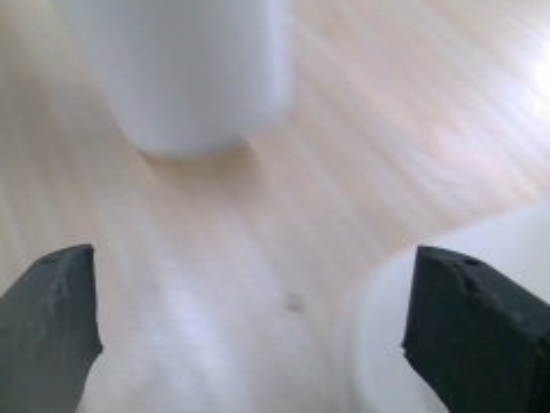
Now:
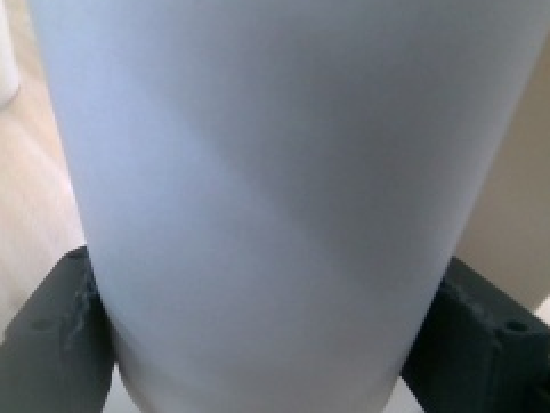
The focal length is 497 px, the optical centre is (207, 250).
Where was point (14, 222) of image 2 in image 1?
[279, 210]
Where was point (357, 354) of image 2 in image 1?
out of view
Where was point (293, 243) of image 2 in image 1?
out of view
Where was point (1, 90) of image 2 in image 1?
[261, 55]
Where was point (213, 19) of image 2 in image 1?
out of view
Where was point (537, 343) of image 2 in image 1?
on the gripper
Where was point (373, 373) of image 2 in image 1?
out of view
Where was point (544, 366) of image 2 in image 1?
on the gripper
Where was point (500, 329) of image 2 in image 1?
on the gripper
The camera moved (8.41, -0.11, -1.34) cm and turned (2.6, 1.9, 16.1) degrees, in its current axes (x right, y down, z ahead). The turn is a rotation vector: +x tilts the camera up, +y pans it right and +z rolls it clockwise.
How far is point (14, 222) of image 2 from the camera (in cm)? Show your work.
In image 1: (279, 210)
Lens distortion: small
Corrected for the turn = (279, 210) rotated by (-2.6, -1.9, -16.1) degrees = (252, 216)
Disparity in x = 252 - 14 = 238 px
Pixels from centre = 252 - 207 = 45 px
Depth = (focal length * move right - pixels from centre * move ahead) / disparity = (497 * 8.41 - 45 * (-1.34)) / 238 = (4179.77 - (-60.3)) / 238 = 4240.07 / 238 = 17.8 cm
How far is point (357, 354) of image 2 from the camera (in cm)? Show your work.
In image 1: out of view, so can't triangulate
Depth ~ 6.8 cm
